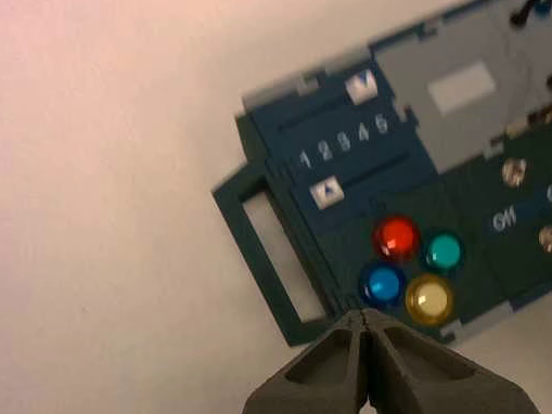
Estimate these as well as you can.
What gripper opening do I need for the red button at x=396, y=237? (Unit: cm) It's about 3.0 centimeters across.
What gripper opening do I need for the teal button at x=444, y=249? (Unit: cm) It's about 2.3 centimeters across.
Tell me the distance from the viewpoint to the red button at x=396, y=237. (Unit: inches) I'd estimate 12.2 inches.
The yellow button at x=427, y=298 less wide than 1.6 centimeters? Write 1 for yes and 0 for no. 0
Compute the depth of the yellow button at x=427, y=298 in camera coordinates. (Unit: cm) About 30.8 centimeters from the camera.
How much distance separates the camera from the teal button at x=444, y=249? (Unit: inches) Close to 12.3 inches.
